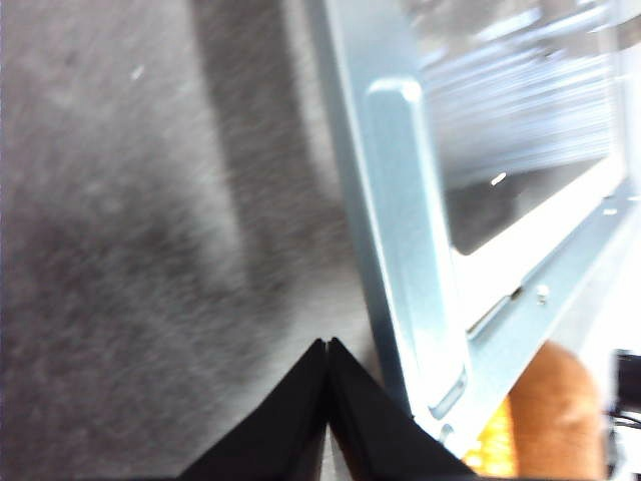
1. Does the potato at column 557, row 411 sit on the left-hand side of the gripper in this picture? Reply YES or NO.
NO
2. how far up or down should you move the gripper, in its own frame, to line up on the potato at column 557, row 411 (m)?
down by 0.069
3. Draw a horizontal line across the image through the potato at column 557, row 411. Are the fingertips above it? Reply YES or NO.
YES
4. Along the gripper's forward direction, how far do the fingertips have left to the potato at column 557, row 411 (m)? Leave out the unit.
0.056
